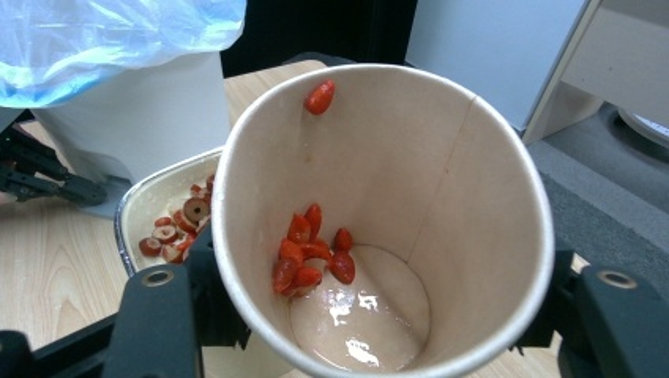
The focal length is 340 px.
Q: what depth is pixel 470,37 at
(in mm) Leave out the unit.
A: 1495
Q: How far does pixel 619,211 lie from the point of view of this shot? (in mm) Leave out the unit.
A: 1219
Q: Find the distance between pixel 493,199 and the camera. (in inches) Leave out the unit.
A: 3.5
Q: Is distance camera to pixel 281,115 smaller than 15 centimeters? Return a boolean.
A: True
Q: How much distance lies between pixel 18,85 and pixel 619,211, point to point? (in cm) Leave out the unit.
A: 159.4
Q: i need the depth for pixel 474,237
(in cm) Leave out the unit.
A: 9.6
